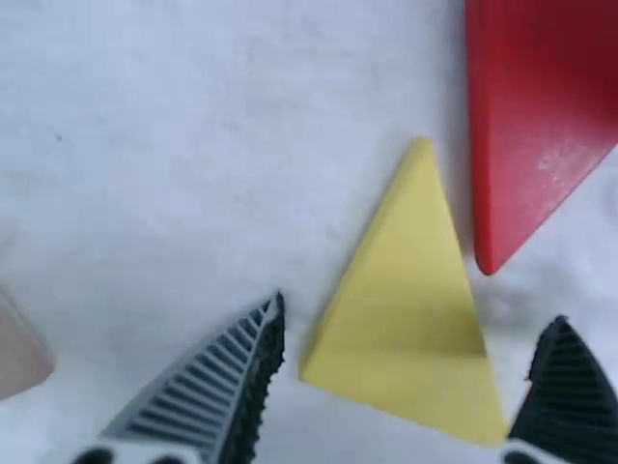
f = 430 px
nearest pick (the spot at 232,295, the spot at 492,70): the spot at 492,70
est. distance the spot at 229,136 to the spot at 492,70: 2.4 in
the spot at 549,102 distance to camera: 3.9 in
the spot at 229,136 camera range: 4.1 in
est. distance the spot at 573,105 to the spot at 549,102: 0.2 in
